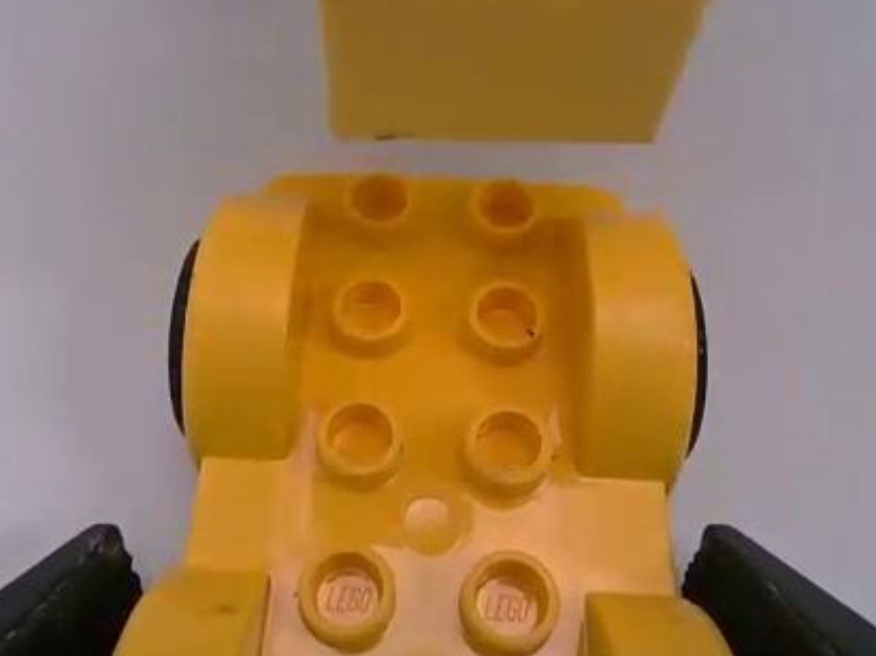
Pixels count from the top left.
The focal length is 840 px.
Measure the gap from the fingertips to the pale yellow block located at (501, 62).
Estimated at 2.3 in.
